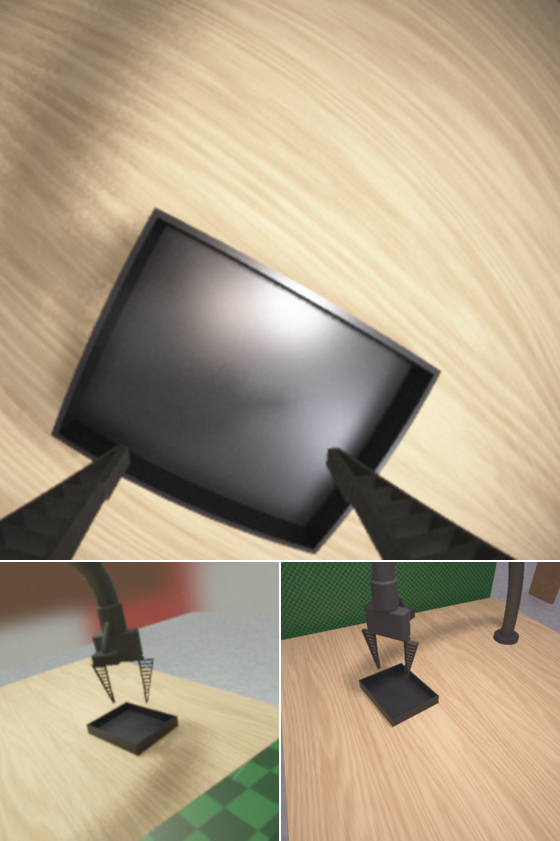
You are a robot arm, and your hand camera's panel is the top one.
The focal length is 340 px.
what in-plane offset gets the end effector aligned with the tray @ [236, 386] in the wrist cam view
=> Right by 0.2 inches and up by 0.4 inches.
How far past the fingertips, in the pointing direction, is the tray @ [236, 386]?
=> About 2.9 inches.
